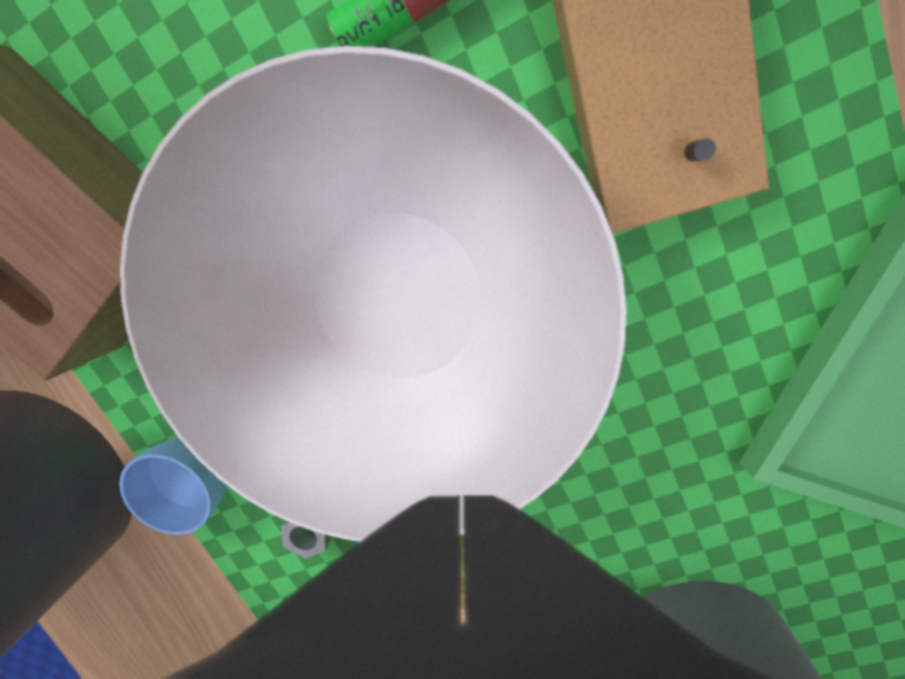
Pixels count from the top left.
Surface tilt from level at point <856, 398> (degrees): 0 deg
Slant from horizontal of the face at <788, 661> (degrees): 90 deg
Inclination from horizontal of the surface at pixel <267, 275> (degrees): 33 deg
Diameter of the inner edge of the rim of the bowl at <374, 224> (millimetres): 141 mm
